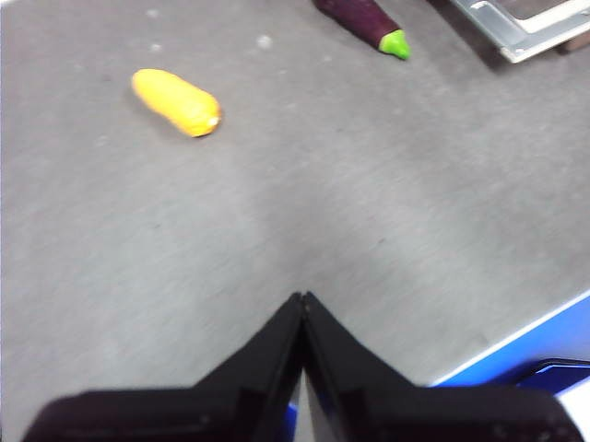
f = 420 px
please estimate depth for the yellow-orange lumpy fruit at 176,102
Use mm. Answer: Around 455 millimeters.
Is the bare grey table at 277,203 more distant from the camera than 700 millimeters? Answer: No.
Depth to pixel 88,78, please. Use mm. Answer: Somewhere near 550 millimeters.
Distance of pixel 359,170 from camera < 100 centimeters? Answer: Yes.
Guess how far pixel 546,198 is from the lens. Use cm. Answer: Somewhere near 37.6 centimeters.
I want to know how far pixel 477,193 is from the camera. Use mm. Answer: 389 millimeters.
